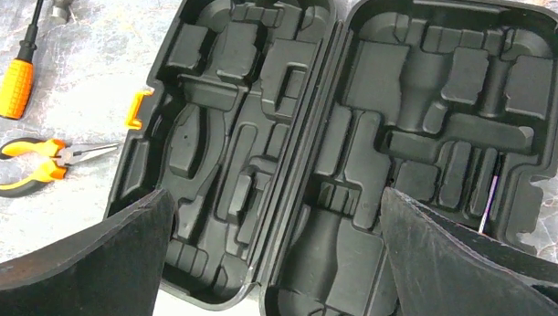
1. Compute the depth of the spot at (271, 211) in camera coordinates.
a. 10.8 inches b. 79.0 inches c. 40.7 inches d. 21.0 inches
a. 10.8 inches
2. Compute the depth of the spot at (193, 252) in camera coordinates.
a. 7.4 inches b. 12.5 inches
b. 12.5 inches
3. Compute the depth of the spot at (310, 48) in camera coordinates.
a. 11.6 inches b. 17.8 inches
a. 11.6 inches
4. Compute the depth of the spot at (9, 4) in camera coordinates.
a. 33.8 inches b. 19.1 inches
b. 19.1 inches
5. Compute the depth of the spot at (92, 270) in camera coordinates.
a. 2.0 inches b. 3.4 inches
b. 3.4 inches
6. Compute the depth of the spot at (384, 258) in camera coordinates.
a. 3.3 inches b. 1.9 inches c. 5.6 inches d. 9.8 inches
d. 9.8 inches
